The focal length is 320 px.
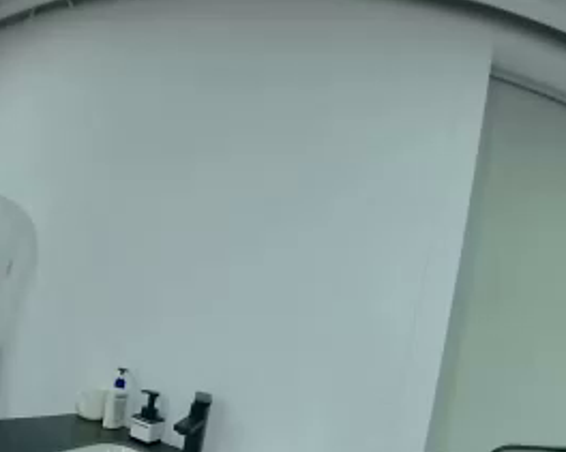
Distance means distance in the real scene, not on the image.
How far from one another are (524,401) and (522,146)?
1.15 metres

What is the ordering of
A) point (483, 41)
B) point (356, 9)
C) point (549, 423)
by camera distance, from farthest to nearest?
1. point (356, 9)
2. point (483, 41)
3. point (549, 423)

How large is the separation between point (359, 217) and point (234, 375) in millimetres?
599

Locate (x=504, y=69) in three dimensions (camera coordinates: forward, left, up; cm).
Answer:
(139.7, -105.3, 89.9)

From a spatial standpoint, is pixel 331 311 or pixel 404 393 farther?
pixel 331 311

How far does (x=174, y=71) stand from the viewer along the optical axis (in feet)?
5.13

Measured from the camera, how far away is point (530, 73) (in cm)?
133.0

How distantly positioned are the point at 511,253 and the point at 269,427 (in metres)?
1.06

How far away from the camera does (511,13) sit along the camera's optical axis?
126.5cm

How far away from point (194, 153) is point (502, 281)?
4.102 ft

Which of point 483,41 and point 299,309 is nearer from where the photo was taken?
point 299,309

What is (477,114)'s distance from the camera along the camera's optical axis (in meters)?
1.10

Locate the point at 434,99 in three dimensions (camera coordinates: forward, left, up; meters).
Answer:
(1.175, -0.544, 0.524)

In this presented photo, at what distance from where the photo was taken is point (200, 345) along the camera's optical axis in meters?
0.97

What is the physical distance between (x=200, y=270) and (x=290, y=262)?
28.8 cm

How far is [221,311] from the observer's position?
1001 mm

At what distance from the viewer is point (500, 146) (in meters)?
1.25

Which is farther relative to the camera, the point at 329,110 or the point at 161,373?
the point at 329,110

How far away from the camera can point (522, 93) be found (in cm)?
135.8

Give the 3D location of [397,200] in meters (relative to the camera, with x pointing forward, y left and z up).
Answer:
(1.013, -0.356, 0.092)

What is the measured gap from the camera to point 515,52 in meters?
1.33

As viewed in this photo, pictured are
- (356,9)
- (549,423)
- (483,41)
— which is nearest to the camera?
(549,423)

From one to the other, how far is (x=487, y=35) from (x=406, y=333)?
1.50m
